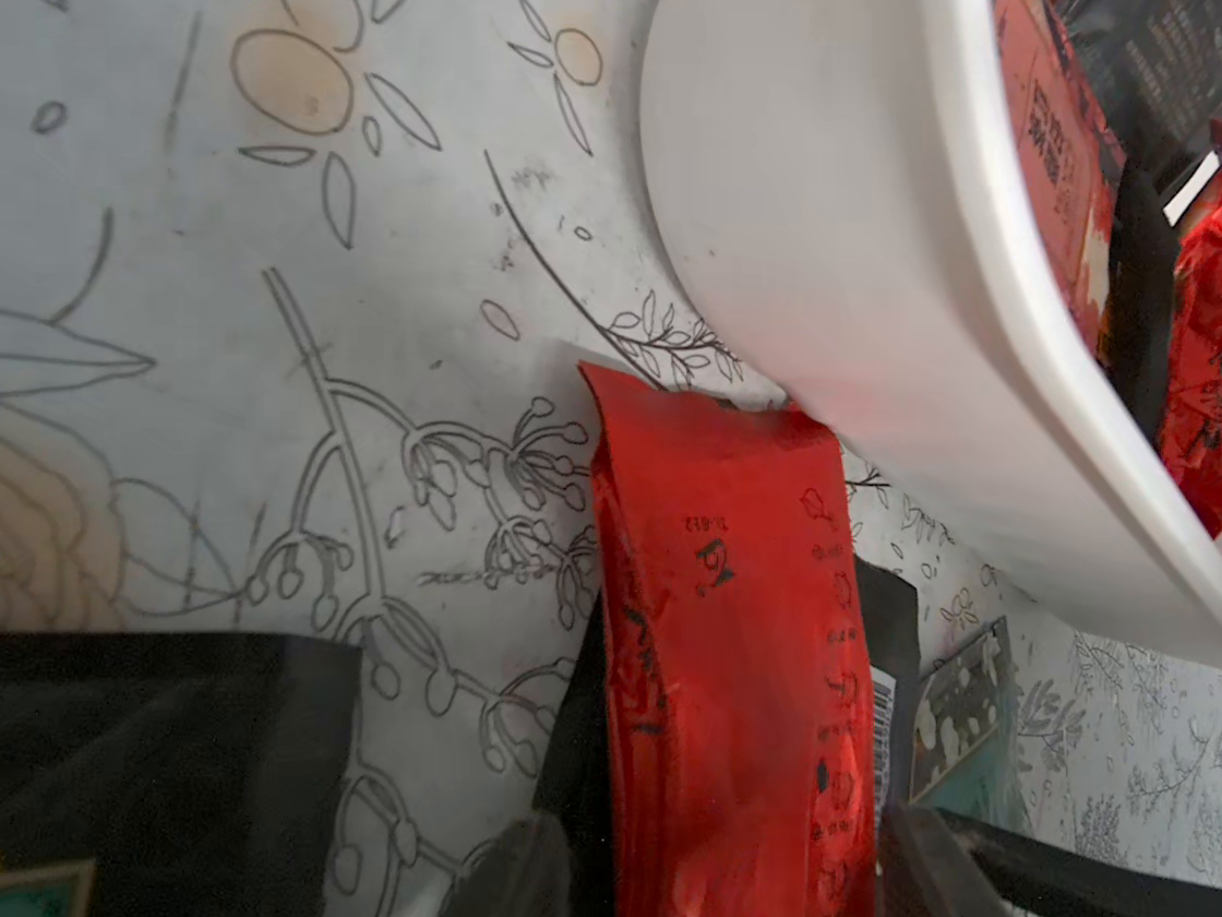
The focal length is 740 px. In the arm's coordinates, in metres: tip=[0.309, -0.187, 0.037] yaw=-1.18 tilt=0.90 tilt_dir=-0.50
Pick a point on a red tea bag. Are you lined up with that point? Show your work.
Red tea bag: pixel (730, 650)
Going straight down, the gripper lands at: (705, 841)
Error right in the image ≈ 0.007 m
Error up in the image ≈ 0.021 m
Image right, in the arm's axes = (cos(yaw), sin(yaw)) = (cos(-1.18), sin(-1.18)) = (0.381, -0.925)
Image up, in the arm's axes = (-sin(yaw), cos(yaw)) = (0.925, 0.381)
Move = error right · image right + error up · image up = 0.007 · (0.381, -0.925) + 0.021 · (0.925, 0.381) = (0.022, 0.002) m
New position = tip + move = (0.309, -0.187) + (0.022, 0.002) = (0.331, -0.185) m
Distance to move = √(0.022² + 0.002²) = 0.022 m
Lined up (within 0.02 m)? 0.022 ≥ 0.02, so no
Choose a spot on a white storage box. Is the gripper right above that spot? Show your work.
White storage box: pixel (785, 163)
Going straight down, the gripper lands at: (705, 841)
Error right in the image ≈ 0.000 m
Error up in the image ≈ 0.080 m
Image right, in the arm's axes = (cos(yaw), sin(yaw)) = (cos(-1.18), sin(-1.18)) = (0.381, -0.925)
Image up, in the arm's axes = (-sin(yaw), cos(yaw)) = (0.925, 0.381)
Move = error right · image right + error up · image up = 0.000 · (0.381, -0.925) + 0.080 · (0.925, 0.381) = (0.074, 0.030) m
New position = tip + move = (0.309, -0.187) + (0.074, 0.030) = (0.383, -0.157) m
Distance to move = √(0.074² + 0.030²) = 0.080 m
Lined up (within 0.02 m)? 0.080 ≥ 0.02, so no
